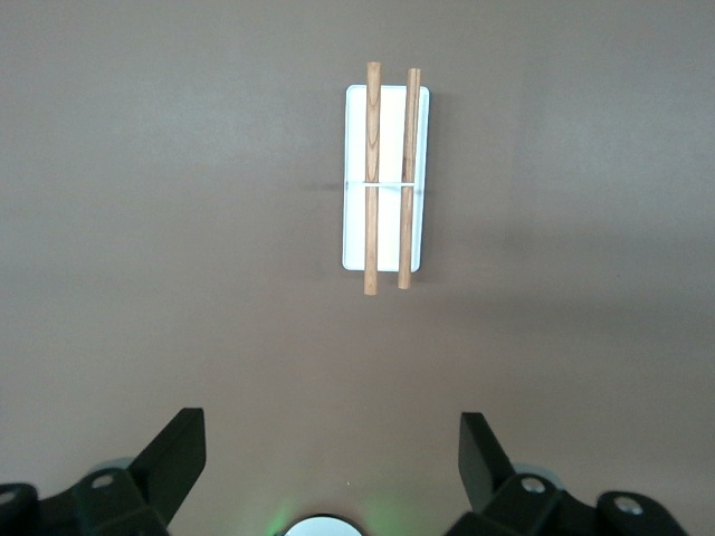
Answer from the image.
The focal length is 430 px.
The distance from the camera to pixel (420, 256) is 60 centimeters.
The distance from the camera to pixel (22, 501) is 10 centimeters.
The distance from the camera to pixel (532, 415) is 64 centimeters.
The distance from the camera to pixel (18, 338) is 65 centimeters.
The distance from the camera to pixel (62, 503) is 10 centimeters.
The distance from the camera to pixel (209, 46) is 55 centimeters.
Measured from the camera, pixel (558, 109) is 55 centimeters away.
